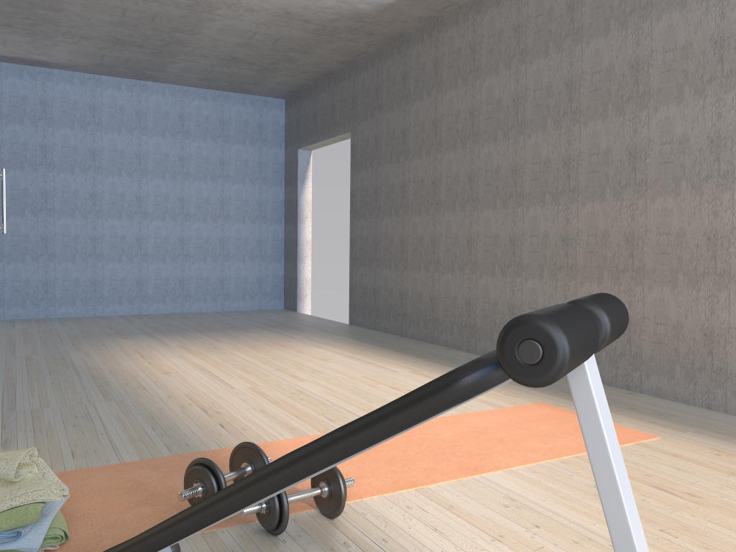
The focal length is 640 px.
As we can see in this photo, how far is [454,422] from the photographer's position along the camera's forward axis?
9.83 feet

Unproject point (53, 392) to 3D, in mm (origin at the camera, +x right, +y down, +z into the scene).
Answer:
(-1741, 647, 3529)

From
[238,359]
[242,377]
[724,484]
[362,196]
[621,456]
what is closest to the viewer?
[621,456]

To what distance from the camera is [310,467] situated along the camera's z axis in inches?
35.5

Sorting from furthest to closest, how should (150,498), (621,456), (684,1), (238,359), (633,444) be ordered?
(238,359) → (684,1) → (633,444) → (150,498) → (621,456)

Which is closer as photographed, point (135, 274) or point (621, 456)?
point (621, 456)

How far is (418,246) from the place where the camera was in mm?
5660

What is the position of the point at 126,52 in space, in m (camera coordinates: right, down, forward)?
(-2.43, -2.25, 6.42)

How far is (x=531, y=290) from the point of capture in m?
4.43

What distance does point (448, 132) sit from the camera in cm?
525

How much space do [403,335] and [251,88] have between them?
3.86 meters

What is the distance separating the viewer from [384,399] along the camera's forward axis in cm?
346

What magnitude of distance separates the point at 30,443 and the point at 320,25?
4.25 m

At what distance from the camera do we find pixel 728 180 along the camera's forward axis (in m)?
3.20

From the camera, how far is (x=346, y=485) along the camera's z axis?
191cm

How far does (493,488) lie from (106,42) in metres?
5.73

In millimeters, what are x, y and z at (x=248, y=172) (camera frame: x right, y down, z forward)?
(-1538, -1325, 8190)

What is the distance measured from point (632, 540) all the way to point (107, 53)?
690 cm

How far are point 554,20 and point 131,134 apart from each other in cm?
517

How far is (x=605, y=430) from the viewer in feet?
2.75

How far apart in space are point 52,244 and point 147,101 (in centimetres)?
199

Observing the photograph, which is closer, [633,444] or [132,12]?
[633,444]
